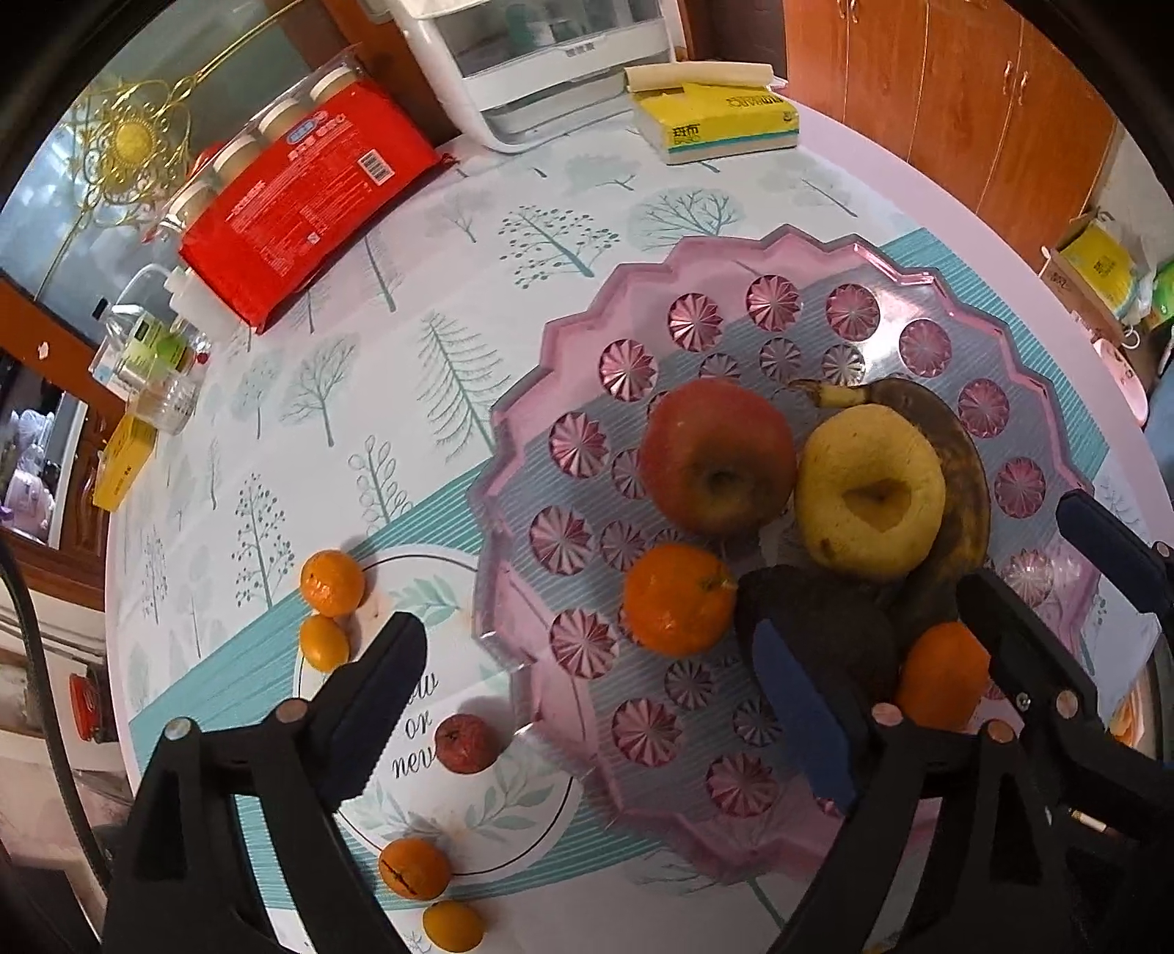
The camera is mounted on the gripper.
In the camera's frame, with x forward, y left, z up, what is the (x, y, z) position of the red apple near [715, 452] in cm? (16.0, -4.8, 1.7)
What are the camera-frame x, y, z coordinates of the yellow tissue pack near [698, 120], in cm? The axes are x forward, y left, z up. (26.9, -9.6, 31.4)
